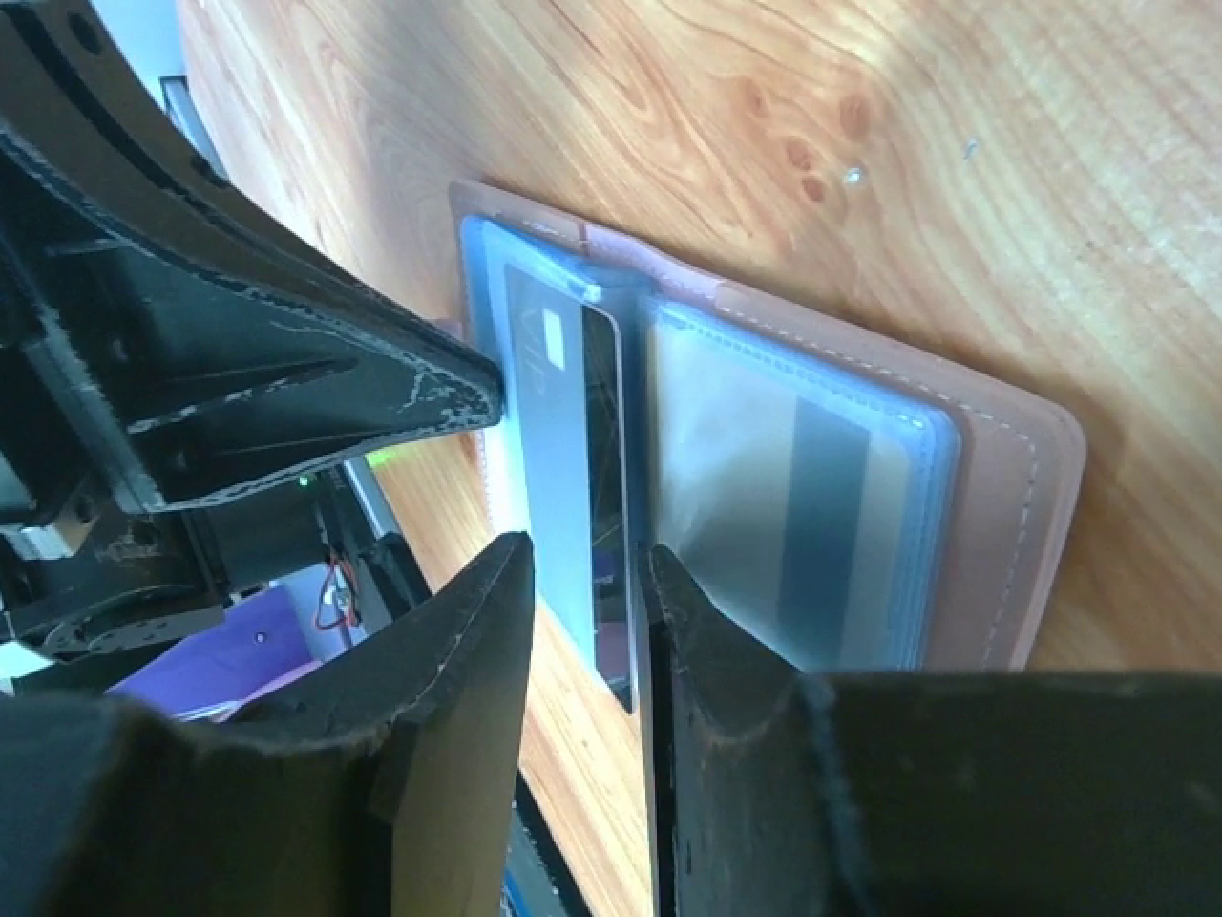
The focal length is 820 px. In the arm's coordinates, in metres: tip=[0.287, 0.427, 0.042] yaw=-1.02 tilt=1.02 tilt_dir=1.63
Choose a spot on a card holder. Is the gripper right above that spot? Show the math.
Card holder: at (1018, 472)
Spot straight below the gripper: (639, 530)
Gap right in the image ~ 0.064 m
Gap up in the image ~ 0.038 m
Image right, in the arm's axes = (cos(yaw), sin(yaw)) = (cos(-1.02), sin(-1.02)) = (0.523, -0.852)
Image up, in the arm's axes = (-sin(yaw), cos(yaw)) = (0.852, 0.523)
Move = gap right * image right + gap up * image up = 0.064 * (0.523, -0.852) + 0.038 * (0.852, 0.523) = (0.066, -0.035) m
Target = tip + move = (0.287, 0.427) + (0.066, -0.035) = (0.353, 0.392) m
Length of the move = sqrt(0.066**2 + (-0.035)**2) = 0.075 m
Lined up (within 0.02 m)? 0.075 >= 0.02, so no
